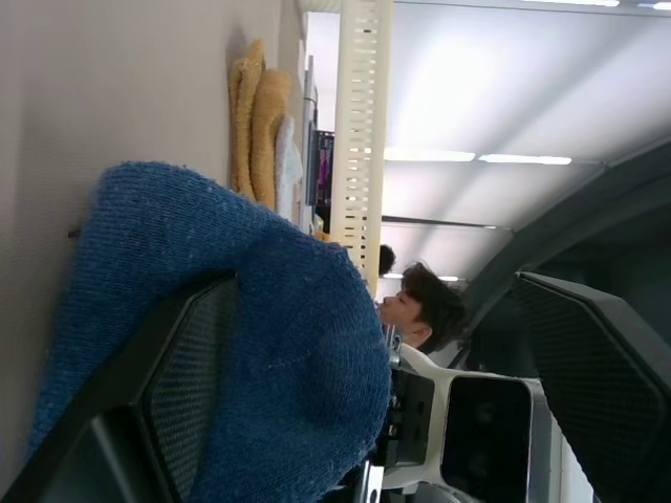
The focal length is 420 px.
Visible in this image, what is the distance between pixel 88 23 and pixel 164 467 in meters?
0.10

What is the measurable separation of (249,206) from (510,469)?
121 mm

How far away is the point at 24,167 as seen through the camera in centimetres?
7.2

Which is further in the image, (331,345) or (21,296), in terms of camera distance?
(331,345)

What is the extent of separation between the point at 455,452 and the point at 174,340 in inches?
5.24

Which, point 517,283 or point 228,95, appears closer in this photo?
point 517,283

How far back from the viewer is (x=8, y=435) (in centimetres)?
7.0

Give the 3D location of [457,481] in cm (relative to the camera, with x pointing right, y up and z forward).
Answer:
(4.7, -8.9, 15.9)

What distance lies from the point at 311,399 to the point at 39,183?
76mm

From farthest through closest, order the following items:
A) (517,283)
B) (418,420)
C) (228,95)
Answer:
(228,95) → (418,420) → (517,283)

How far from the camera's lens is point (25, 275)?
7.2 cm

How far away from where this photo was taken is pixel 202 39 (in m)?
0.17

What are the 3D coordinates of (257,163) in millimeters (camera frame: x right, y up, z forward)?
(-43, 50, 228)

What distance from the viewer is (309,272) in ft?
0.34

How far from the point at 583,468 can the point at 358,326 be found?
0.05 metres

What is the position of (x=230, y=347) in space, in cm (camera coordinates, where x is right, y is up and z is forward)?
(-2.6, -2.3, 10.2)

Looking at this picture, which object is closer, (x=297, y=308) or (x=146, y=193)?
(x=146, y=193)

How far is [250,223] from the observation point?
0.328 ft

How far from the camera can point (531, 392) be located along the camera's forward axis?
0.442ft

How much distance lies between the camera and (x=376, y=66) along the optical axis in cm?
39.5

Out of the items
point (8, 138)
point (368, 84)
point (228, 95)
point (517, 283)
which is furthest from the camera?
point (368, 84)

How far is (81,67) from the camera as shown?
0.290 feet

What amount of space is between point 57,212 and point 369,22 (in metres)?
0.39
